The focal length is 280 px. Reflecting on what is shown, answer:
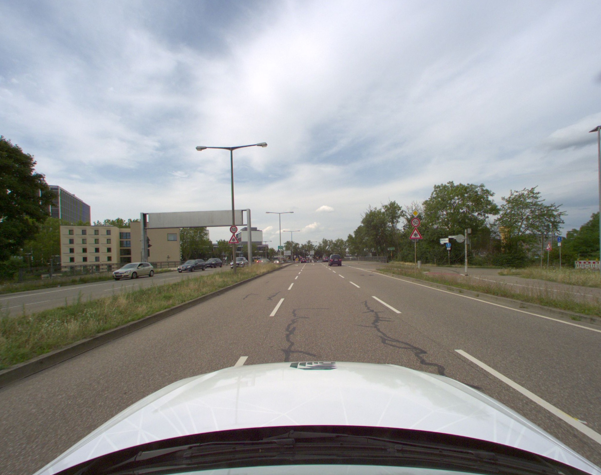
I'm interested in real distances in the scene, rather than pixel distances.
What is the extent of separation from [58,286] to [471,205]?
39.6m

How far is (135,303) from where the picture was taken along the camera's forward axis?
8293 millimetres

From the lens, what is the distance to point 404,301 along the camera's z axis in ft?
28.4

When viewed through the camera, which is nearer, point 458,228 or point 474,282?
point 474,282

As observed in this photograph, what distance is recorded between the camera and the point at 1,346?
13.4ft

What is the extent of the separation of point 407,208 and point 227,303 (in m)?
45.2

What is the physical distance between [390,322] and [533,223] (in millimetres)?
34147

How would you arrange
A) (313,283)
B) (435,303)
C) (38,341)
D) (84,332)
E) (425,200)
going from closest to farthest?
(38,341)
(84,332)
(435,303)
(313,283)
(425,200)

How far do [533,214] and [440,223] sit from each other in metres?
10.5

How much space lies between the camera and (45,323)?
5350 millimetres

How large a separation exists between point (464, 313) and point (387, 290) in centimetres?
496

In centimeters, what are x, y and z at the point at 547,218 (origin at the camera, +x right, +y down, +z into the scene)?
(2835, -211, 3121)

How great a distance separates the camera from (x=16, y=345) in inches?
167

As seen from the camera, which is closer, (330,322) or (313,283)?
(330,322)

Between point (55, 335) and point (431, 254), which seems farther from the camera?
point (431, 254)

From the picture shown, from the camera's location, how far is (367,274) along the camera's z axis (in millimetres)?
21830

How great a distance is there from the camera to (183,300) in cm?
929

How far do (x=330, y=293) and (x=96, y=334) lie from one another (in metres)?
7.81

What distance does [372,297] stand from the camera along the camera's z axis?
977 centimetres

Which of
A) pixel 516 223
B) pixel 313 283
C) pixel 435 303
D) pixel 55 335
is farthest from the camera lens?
pixel 516 223

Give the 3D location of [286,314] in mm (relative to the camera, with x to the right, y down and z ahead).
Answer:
(-356, 2009, 7198)

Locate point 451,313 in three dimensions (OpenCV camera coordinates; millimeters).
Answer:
(3856, 1908, 6847)

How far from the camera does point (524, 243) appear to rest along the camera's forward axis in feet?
105
